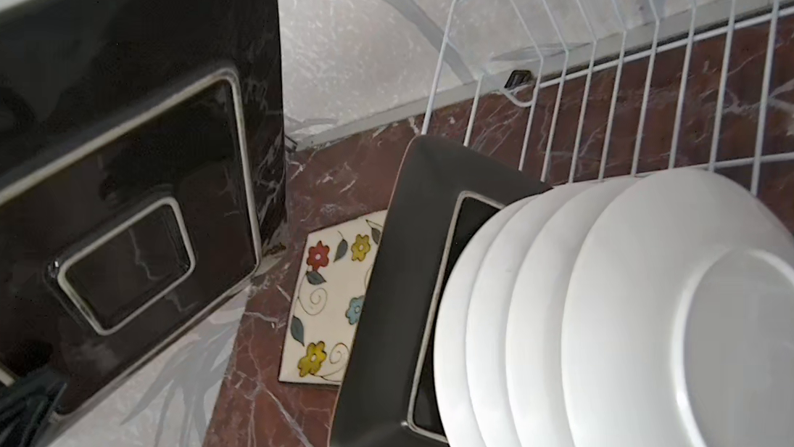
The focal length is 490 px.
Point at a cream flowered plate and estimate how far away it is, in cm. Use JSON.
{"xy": [331, 299], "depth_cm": 64.0}
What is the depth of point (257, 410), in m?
0.706
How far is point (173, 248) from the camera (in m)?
0.239
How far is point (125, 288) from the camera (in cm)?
23.2
